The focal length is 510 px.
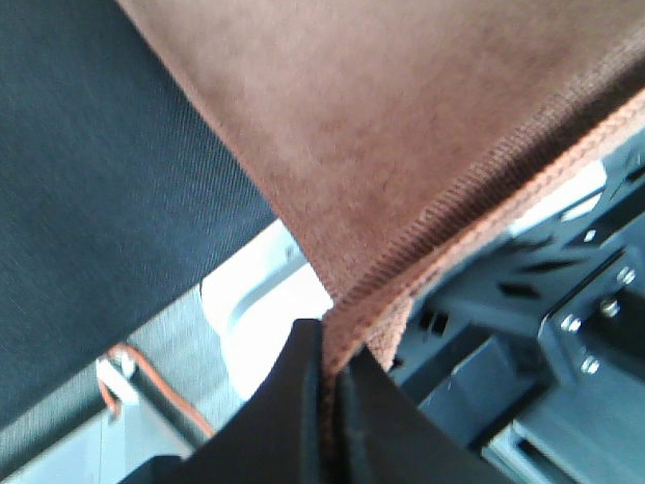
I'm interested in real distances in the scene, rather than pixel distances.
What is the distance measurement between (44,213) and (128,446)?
2.330 ft

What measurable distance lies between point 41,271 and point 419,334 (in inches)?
12.81

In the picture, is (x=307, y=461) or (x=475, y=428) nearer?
(x=307, y=461)

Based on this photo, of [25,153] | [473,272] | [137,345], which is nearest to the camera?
[25,153]

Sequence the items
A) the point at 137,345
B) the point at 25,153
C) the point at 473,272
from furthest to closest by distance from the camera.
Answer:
the point at 137,345 > the point at 473,272 > the point at 25,153

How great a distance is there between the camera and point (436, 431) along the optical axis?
0.075m

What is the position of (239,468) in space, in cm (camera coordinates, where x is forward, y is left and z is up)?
(6.5, 1.0, -2.8)

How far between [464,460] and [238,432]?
0.031 meters

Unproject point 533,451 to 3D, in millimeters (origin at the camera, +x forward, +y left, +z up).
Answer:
(417, -167, -165)

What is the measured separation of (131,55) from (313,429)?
8.17 inches

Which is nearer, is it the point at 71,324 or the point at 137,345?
the point at 71,324

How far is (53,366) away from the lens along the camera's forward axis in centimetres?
25.5

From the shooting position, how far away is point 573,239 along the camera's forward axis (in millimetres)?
421

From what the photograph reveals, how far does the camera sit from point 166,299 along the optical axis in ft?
0.875

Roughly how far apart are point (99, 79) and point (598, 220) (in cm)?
38.1

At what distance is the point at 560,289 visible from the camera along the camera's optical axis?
335 millimetres

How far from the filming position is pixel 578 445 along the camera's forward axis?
37.8cm

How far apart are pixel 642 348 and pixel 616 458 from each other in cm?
10.7

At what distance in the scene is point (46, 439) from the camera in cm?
95.2

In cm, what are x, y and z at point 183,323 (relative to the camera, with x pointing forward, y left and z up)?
(105.9, 28.5, -16.7)

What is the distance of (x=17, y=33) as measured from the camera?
0.214 m

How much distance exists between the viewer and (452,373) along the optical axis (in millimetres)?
386

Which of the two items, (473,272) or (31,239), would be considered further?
(473,272)
